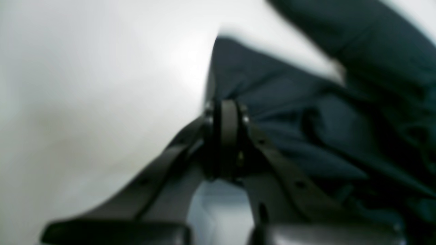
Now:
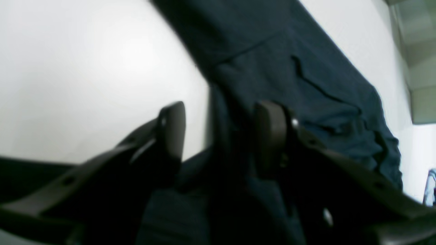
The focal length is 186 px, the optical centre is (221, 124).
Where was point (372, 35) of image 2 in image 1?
out of view
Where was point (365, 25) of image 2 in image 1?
out of view
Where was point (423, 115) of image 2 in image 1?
out of view
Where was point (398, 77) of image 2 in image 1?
out of view
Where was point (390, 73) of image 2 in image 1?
out of view
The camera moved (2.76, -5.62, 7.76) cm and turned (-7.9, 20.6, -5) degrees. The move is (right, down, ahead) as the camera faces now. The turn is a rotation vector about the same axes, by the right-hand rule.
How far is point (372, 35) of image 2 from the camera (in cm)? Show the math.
Same point in image 1: out of view, so can't triangulate
Estimated depth ~ 35.3 cm
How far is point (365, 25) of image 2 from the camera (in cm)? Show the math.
Same point in image 1: out of view, so can't triangulate
Estimated depth ~ 34.0 cm
